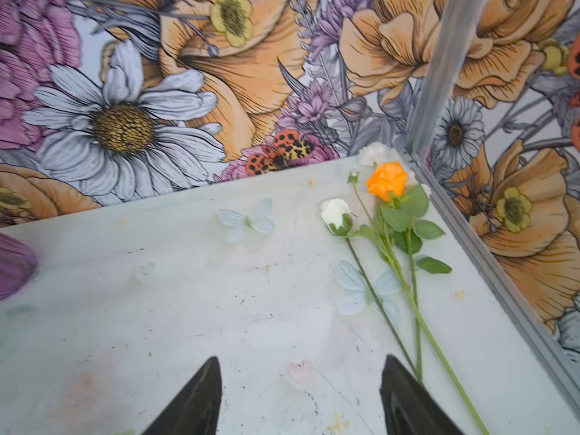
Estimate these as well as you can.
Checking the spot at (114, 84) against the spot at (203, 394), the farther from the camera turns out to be the spot at (114, 84).
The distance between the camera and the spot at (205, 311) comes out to 359 millimeters.
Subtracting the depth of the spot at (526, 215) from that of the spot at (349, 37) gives 59 millimeters.
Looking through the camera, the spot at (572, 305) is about 294 millimeters away.
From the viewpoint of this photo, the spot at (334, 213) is 393 millimeters away.
